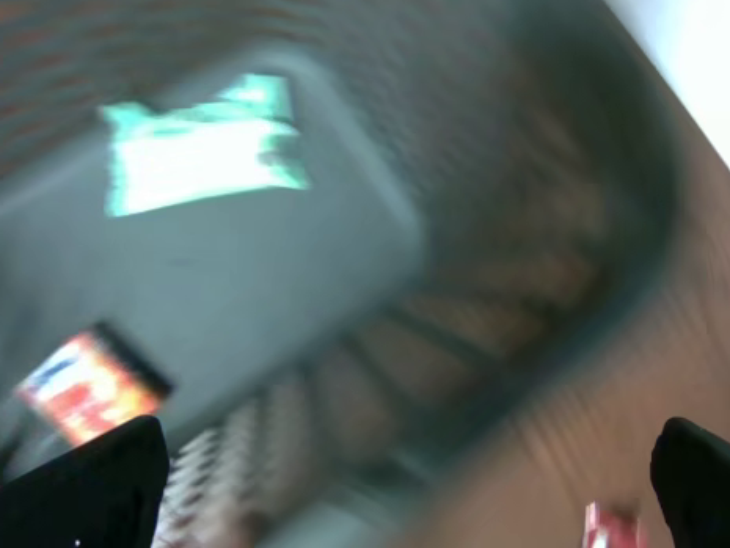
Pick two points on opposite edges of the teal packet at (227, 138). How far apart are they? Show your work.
Real size ≈ 14.0 cm
Edge pixels: (110, 157), (296, 128)
Size in pixels = √((296 − 110)² + (157 − 128)²) = 188 px
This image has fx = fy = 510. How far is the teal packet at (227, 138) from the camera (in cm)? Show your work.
Depth = focal length × real size / size in pixels = 510 × 14.0 / 188 = 38.0 cm
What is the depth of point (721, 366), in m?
0.506
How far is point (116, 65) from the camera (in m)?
0.324
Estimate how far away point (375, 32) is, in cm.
33.7
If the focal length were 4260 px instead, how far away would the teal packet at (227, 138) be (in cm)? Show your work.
Depth = focal length × real size / size in pixels = 4260 × 14.0 / 188 = 317.2 cm
